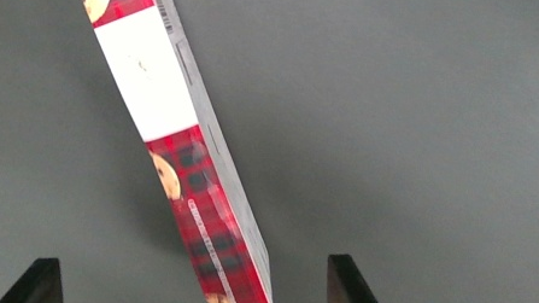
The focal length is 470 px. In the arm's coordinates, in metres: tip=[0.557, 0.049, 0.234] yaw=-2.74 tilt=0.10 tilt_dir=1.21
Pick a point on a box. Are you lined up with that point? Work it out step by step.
Box: at (179, 153)
Going straight down, the gripper lands at: (225, 117)
Gap right in the picture ≈ -0.022 m
Gap up in the picture ≈ 0.000 m
Picture right, in the arm's axes = (cos(yaw), sin(yaw)) = (cos(-2.74), sin(-2.74)) = (-0.920, -0.391)
Picture up, in the arm's axes = (-sin(yaw), cos(yaw)) = (0.391, -0.920)
Move = gap right × picture right + gap up × picture up = -0.022 × (-0.920, -0.391) + 0.000 × (0.391, -0.920) = (0.020, 0.009) m
Target = tip + move = (0.557, 0.049) + (0.020, 0.009) = (0.577, 0.058) m
Length of the move = √(0.020² + 0.009²) = 0.022 m
Lined up (within 0.02 m)? 0.022 ≥ 0.02, so no
